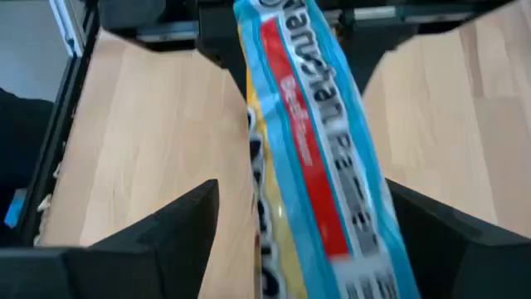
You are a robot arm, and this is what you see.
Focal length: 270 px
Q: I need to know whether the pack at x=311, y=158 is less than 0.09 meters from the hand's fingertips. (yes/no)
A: Yes.
